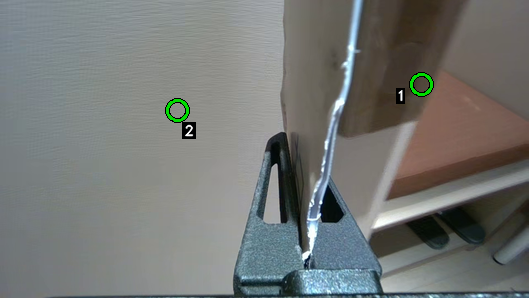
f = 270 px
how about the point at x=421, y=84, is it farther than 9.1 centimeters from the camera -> Yes.
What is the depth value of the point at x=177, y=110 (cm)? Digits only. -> 17.3
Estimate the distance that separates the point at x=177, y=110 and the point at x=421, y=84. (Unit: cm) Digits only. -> 17.7
